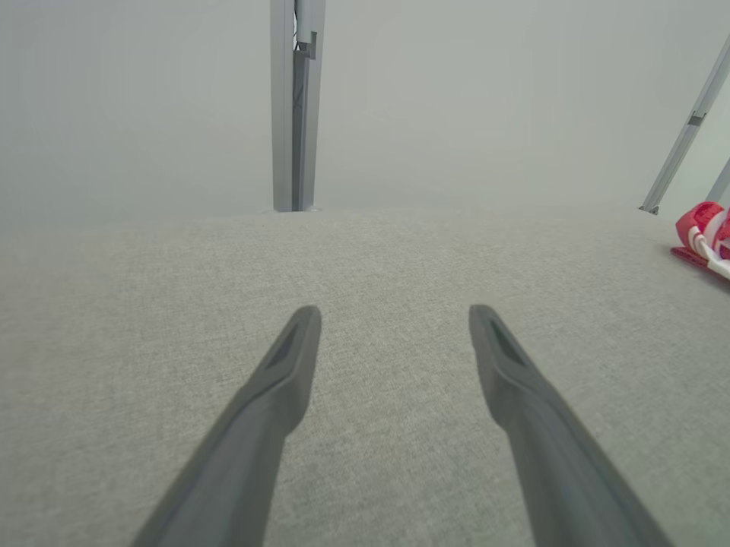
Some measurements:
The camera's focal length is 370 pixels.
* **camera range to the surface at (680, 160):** 92 cm.
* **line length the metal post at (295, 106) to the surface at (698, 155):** 102 cm.
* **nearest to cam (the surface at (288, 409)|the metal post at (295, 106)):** The surface at (288, 409).
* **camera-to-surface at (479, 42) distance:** 63 cm.
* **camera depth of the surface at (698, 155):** 89 cm.
